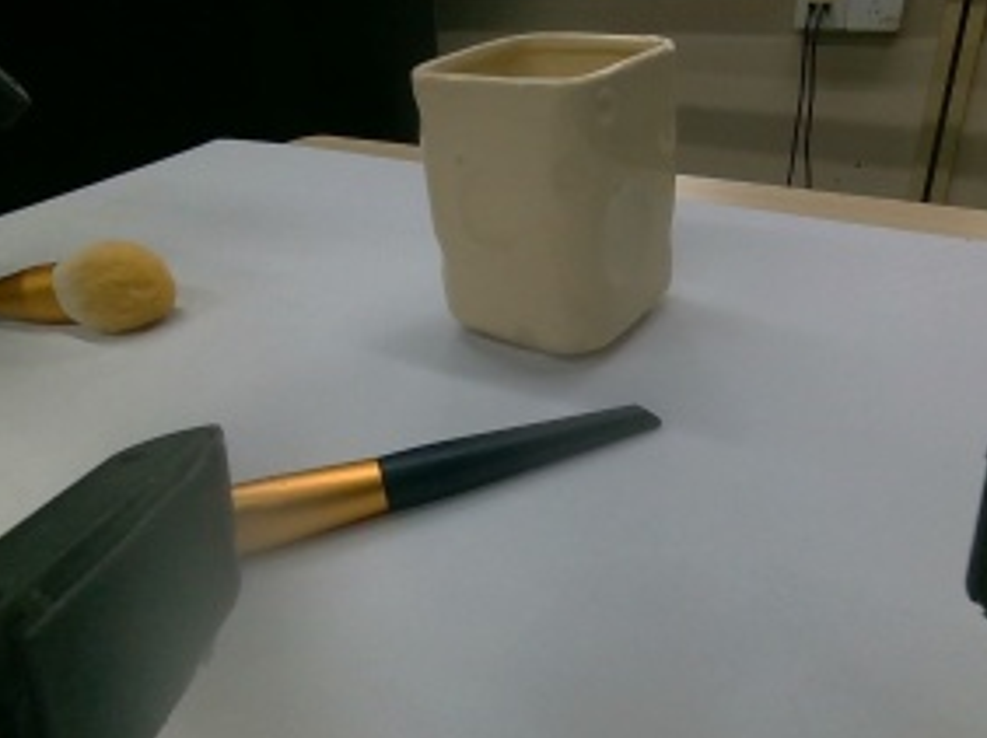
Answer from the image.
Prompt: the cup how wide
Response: about 10 centimetres

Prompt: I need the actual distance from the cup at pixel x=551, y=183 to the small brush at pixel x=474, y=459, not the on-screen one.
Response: about 10 centimetres

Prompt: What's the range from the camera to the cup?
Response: about 26 centimetres

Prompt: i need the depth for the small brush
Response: about 24 centimetres

